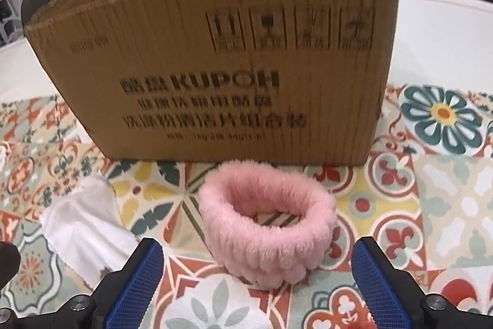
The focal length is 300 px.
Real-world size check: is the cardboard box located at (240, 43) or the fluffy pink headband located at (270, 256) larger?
cardboard box
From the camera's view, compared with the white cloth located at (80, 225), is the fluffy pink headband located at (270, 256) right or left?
right
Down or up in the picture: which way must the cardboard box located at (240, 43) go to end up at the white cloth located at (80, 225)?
down
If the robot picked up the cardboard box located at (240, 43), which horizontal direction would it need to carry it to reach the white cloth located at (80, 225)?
left
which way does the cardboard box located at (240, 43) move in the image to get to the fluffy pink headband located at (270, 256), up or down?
down
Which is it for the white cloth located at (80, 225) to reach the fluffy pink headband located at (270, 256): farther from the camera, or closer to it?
closer
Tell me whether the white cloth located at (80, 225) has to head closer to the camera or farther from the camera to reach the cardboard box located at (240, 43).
closer
